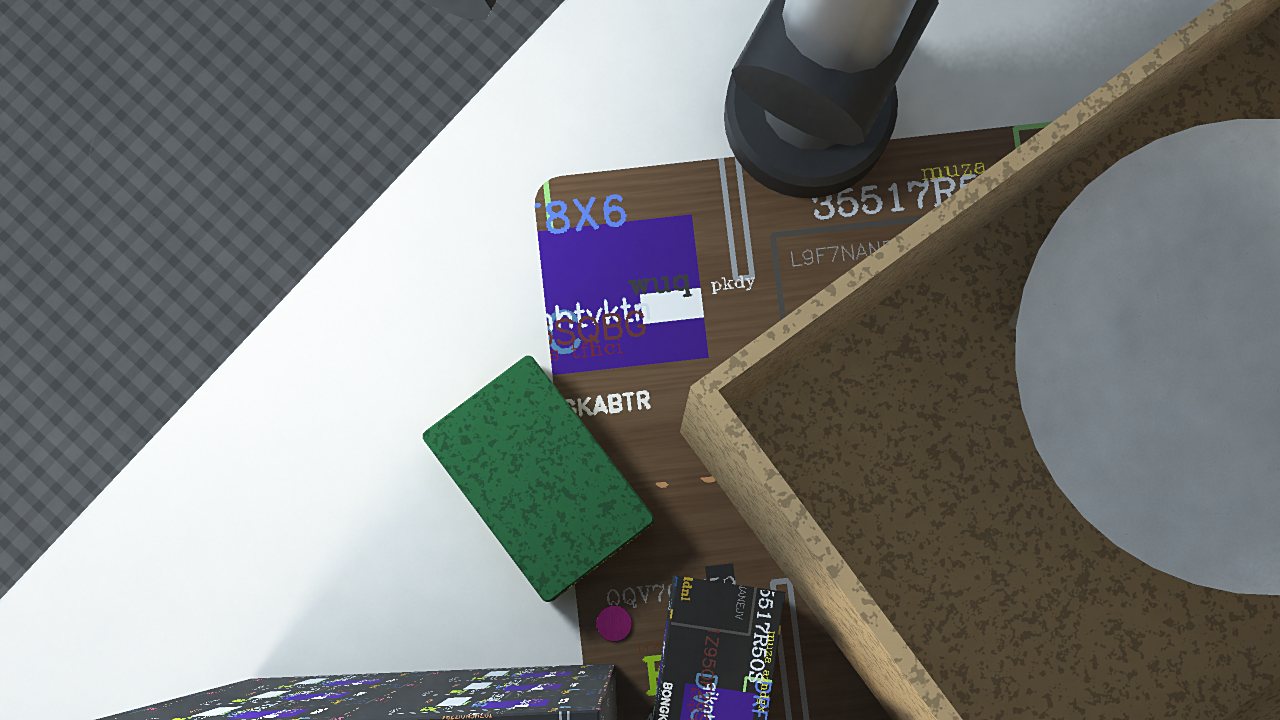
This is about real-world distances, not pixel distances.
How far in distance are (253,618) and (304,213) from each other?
867mm

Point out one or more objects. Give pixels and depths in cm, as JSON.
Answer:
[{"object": "coin", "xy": [614, 623], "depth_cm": 88.7}]

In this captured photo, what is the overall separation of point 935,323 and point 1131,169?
0.14 metres

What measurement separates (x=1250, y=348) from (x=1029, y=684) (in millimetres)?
210

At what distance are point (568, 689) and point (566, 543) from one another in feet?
0.58

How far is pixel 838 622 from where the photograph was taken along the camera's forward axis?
0.79m

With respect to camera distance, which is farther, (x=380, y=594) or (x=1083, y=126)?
(x=380, y=594)

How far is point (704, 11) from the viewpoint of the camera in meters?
0.93

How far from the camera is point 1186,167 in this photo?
0.82 m

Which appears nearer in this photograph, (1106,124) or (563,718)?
(563,718)

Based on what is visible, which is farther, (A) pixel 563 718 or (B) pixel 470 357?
(B) pixel 470 357

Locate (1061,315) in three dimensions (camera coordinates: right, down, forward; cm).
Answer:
(20.8, -2.2, 82.4)

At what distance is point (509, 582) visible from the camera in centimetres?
89.2

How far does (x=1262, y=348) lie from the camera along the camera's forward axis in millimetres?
817

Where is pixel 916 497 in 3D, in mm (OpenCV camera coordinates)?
(148, 74, 894)

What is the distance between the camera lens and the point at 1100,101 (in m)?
0.70

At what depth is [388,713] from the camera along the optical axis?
0.60 metres

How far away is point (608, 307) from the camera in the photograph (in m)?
0.91
